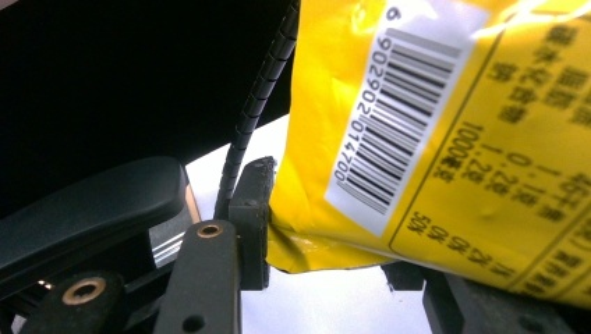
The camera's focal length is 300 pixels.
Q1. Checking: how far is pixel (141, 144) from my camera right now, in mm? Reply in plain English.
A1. 347 mm from the camera.

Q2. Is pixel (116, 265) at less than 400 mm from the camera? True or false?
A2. true

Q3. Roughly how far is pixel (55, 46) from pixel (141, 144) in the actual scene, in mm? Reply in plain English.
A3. roughly 120 mm

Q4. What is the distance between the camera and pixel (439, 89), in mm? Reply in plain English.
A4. Pixel (439, 89) sits about 43 mm away.

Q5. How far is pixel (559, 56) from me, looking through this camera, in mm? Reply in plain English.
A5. Looks like 42 mm.

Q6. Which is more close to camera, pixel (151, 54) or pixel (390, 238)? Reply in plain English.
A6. Going with pixel (390, 238).

